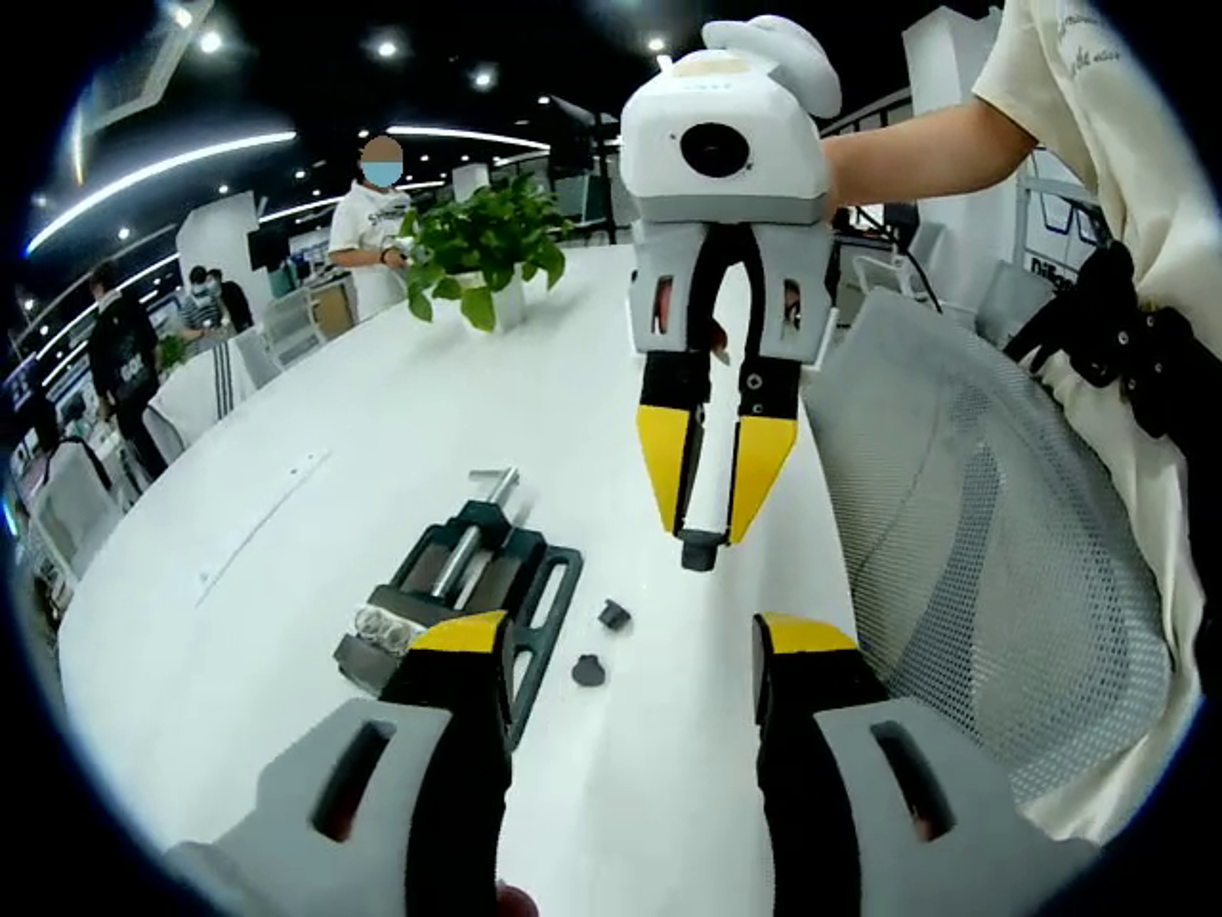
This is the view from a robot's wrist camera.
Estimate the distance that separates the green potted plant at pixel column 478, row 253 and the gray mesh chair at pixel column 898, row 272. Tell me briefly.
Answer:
roughly 218.9 cm
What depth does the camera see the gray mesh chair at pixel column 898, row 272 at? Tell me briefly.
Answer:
About 173.1 cm.
